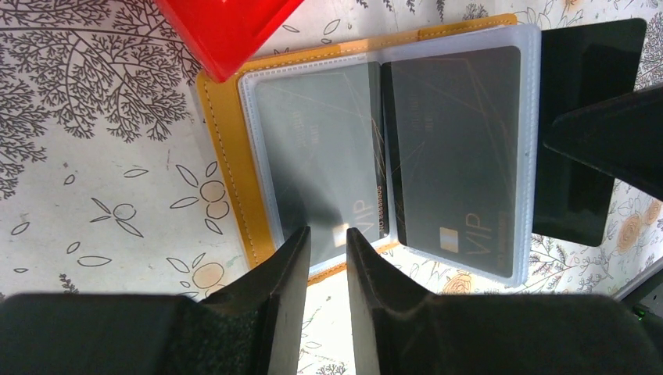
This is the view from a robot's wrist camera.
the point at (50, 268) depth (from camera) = 4.5 in
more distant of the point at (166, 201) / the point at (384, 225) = The point at (384, 225)
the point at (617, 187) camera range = 11.1 in
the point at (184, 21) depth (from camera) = 3.2 in
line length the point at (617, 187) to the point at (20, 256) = 15.2 in
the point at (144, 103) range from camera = 4.5 in
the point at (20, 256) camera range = 4.3 in
